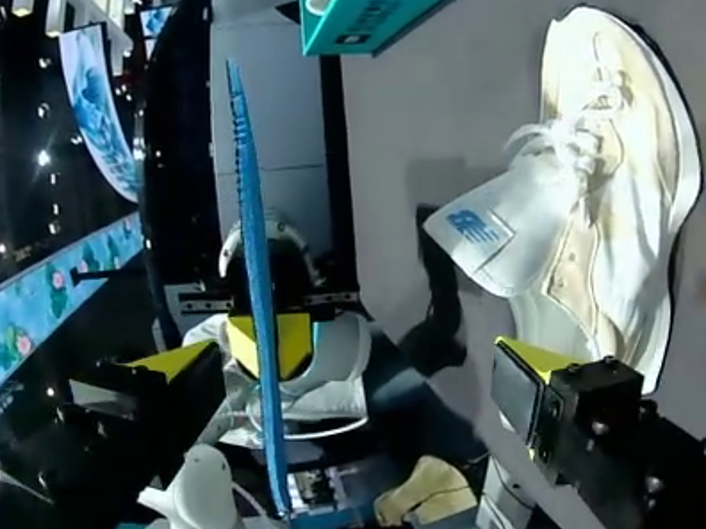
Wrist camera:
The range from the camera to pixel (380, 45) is 60 cm.
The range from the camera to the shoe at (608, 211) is 17 cm.
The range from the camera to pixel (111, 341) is 548 cm.
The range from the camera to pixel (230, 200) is 247 cm.
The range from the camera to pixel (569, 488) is 31 cm.
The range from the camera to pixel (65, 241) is 489 cm.
